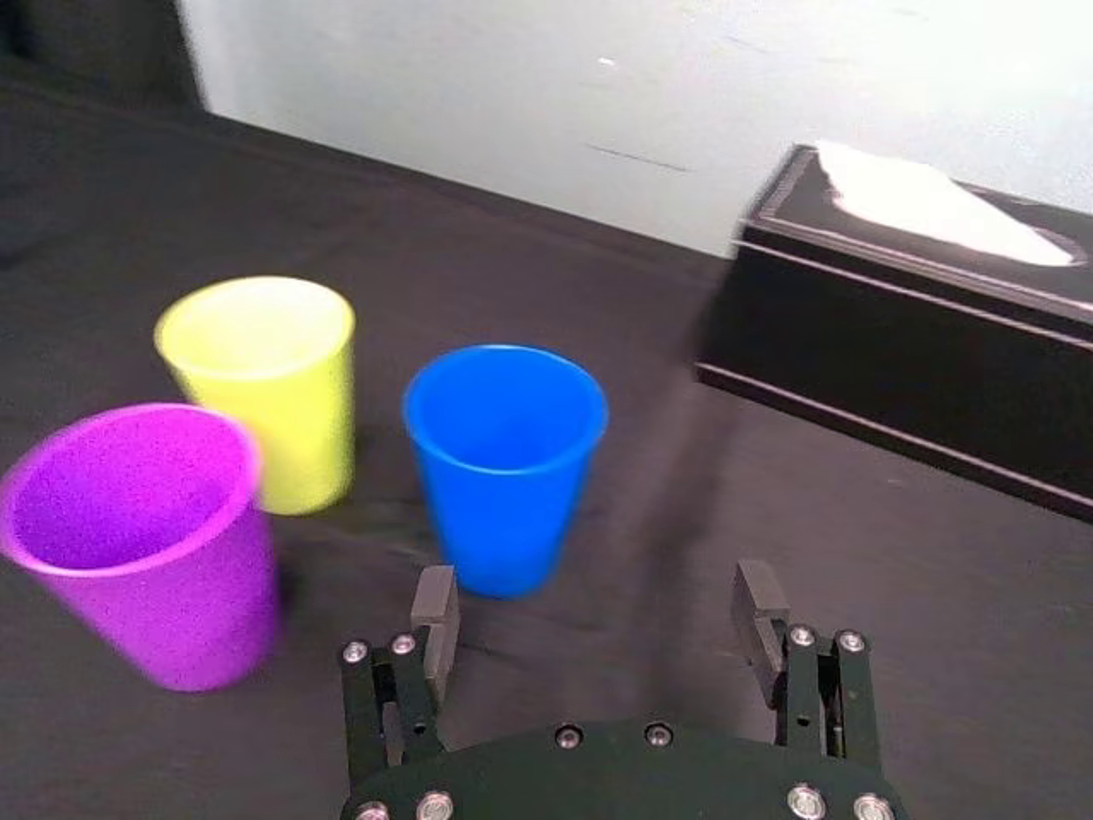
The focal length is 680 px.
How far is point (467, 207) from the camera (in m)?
0.510
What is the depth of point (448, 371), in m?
0.239
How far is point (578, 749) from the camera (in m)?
0.120
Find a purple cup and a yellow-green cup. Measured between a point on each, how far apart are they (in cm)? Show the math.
Purple cup: pixel (146, 538), depth ≈ 23.0 cm
Yellow-green cup: pixel (265, 390), depth ≈ 22.7 cm
Gap in the image plane ≈ 6.7 cm
Depth gap = 23.0 − 22.7 = 0.3 cm
Distance = √(gap in the image plane² + depth gap²) = √(6.7² + 0.3²) = 6.7 cm
